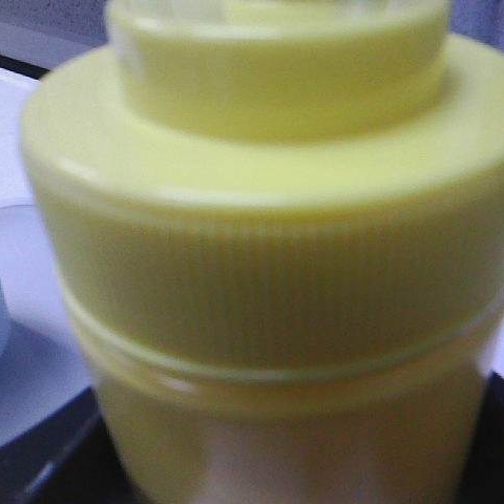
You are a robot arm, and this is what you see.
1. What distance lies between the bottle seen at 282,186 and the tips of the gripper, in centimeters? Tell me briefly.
8.2 centimeters away.
